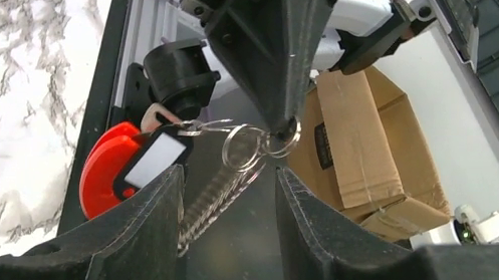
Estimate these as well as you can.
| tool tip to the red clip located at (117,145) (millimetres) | 71 |
